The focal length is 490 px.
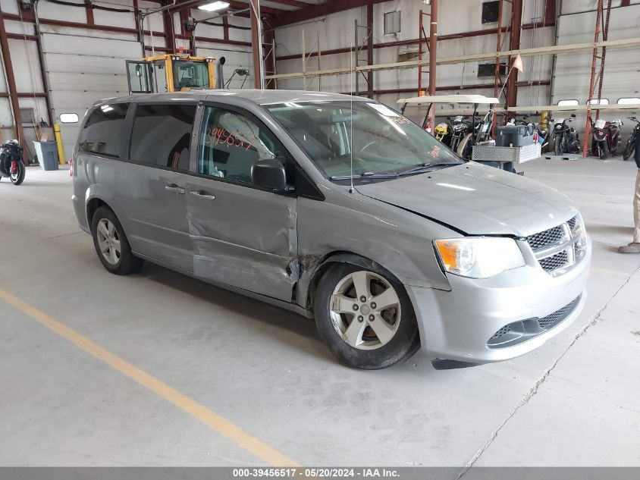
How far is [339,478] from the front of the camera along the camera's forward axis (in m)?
2.15

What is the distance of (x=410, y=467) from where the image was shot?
7.15ft

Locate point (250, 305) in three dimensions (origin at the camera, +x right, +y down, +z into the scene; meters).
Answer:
(-0.57, 0.54, 3.98)

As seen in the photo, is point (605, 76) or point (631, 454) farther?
point (605, 76)

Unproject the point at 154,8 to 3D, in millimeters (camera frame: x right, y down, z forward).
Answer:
(-6765, -9445, 19917)

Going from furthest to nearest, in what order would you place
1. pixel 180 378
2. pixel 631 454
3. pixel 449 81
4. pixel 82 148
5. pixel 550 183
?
pixel 449 81, pixel 550 183, pixel 82 148, pixel 180 378, pixel 631 454

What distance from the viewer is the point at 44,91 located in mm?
16962

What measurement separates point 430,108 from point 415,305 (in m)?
8.63

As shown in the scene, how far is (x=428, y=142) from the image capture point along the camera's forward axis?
3919 mm

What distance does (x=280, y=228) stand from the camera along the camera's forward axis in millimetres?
3115

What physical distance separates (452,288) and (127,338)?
233 centimetres

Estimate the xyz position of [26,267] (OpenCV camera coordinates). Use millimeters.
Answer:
(-3113, 289, 5166)

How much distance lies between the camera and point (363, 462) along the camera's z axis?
222 cm

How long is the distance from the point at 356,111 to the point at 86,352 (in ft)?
8.51

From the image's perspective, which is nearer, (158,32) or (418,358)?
(418,358)

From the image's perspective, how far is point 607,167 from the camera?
39.5ft

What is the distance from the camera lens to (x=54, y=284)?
4.61m

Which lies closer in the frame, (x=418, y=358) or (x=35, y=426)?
(x=35, y=426)

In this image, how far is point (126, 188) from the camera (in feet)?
13.9

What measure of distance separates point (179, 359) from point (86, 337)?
0.84 m

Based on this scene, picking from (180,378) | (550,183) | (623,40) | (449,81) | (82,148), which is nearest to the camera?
(180,378)

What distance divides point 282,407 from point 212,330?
1130mm

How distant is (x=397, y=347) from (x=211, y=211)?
165cm
